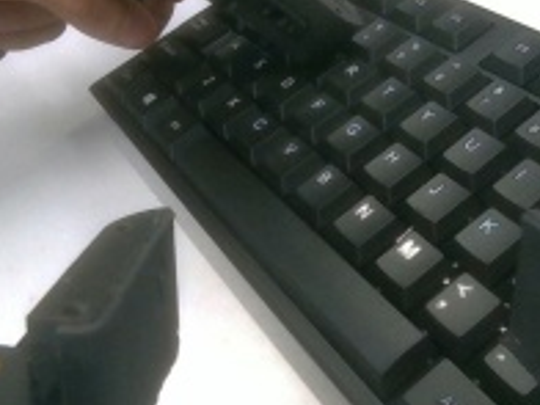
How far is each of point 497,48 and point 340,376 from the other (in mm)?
123

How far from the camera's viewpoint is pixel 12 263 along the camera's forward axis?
0.229m

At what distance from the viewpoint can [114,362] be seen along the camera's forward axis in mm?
70

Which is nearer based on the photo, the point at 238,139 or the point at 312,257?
the point at 312,257

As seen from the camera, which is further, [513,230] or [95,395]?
[513,230]

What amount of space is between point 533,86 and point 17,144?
0.217m

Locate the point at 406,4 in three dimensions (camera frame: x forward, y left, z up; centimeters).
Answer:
(22.3, -5.1, 7.4)

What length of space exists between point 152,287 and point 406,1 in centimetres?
17.7

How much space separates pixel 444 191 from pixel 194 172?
0.085 m

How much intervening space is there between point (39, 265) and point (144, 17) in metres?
0.098

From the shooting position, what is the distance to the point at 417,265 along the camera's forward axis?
0.154m

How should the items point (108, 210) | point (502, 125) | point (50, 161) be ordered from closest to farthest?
1. point (502, 125)
2. point (108, 210)
3. point (50, 161)

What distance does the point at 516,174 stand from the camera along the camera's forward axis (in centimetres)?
16.1

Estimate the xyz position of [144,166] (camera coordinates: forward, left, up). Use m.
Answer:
(0.242, 0.050, 0.014)

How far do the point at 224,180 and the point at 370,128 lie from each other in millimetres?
50

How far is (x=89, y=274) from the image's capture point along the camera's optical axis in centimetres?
8.0

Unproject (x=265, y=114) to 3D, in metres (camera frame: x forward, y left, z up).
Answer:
(0.212, 0.001, 0.031)

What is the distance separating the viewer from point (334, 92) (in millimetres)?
210

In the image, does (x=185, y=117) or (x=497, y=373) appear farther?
(x=185, y=117)

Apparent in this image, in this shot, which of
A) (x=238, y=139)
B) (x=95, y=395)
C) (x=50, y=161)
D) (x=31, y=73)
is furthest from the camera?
(x=31, y=73)

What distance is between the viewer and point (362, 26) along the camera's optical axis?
220 mm

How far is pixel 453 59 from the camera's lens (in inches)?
7.75

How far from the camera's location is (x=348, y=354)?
0.148 meters
